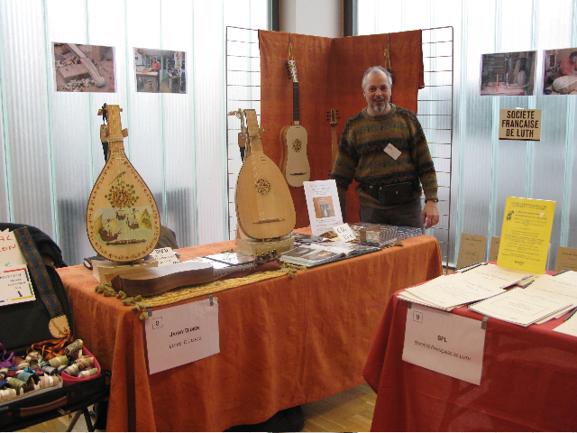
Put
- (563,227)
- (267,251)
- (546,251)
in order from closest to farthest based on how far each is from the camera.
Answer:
1. (546,251)
2. (267,251)
3. (563,227)

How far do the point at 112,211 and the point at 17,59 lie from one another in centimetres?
161

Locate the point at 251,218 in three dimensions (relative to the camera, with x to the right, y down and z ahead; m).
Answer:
(-0.13, 0.01, 1.82)

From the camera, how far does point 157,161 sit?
3.12 meters

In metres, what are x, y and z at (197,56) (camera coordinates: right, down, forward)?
(-0.57, -1.01, 3.21)

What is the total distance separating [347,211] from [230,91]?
3.73 feet

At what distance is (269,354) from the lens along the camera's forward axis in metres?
1.65

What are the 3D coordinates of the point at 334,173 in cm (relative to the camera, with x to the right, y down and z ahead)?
(24, -22, 259)

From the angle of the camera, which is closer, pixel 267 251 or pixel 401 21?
pixel 267 251

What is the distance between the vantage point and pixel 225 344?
5.05 feet

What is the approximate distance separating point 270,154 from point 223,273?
61.1 inches

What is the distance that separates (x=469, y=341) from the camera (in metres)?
1.17

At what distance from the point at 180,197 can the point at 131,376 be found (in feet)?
6.59

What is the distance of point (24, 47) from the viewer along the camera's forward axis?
2625 millimetres

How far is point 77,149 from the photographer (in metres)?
2.85

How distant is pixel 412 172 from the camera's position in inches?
97.0

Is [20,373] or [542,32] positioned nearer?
[20,373]

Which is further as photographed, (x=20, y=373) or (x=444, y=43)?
(x=444, y=43)

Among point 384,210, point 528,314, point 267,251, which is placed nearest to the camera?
point 528,314

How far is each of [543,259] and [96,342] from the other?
1.26 metres

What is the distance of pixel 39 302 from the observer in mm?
1462

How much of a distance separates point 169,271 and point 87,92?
176 cm

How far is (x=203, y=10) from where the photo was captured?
322 centimetres
